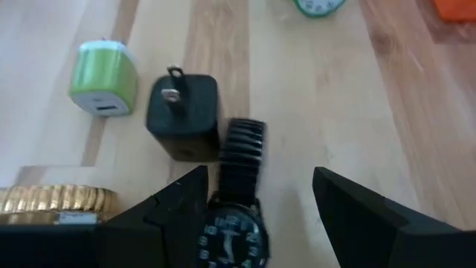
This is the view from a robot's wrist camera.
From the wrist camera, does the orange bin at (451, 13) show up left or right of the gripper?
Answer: right
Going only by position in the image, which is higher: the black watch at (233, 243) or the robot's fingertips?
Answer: the robot's fingertips
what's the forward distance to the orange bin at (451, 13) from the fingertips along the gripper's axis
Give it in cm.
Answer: 9.6
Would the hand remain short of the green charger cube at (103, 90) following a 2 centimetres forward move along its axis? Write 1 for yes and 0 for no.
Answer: 1
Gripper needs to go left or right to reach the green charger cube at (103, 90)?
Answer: left
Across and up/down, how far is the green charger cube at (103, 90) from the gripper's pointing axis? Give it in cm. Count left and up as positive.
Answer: [8.4, 3.3]
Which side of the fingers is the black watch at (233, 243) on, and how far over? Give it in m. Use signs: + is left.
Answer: 0.012
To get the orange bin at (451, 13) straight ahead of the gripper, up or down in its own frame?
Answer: up
